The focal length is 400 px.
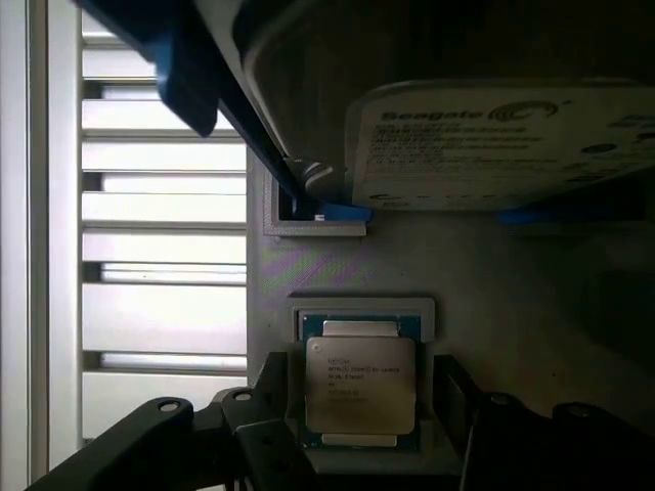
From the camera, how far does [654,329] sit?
134 mm

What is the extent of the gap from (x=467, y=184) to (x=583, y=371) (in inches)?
4.54

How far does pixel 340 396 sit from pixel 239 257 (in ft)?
0.231

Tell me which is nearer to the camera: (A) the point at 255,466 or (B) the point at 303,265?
(A) the point at 255,466

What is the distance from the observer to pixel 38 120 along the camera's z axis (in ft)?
0.588

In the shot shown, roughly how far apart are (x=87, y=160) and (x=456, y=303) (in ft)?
0.561

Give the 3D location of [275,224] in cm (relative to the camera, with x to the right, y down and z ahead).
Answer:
(-1.6, -0.8, 12.8)

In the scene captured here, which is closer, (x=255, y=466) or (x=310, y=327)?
(x=255, y=466)

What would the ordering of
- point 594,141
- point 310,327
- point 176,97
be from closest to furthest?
1. point 176,97
2. point 594,141
3. point 310,327

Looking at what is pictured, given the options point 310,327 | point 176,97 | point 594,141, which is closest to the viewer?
point 176,97

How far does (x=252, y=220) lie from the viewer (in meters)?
0.168

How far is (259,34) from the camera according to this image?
0.035 m

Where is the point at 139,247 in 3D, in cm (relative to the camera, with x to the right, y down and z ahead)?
(-8.2, -0.1, 17.7)

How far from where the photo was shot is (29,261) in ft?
0.583

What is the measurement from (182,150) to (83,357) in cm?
10.3

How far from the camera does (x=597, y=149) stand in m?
0.068

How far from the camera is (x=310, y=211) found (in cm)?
14.9

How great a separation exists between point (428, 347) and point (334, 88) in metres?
0.139

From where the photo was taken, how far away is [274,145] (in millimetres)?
76

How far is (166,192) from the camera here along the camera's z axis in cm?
17.6

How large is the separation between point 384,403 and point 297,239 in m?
0.072

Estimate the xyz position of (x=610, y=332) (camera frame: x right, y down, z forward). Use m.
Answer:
(0.112, 0.033, 0.157)

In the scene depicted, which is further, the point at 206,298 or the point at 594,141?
the point at 206,298
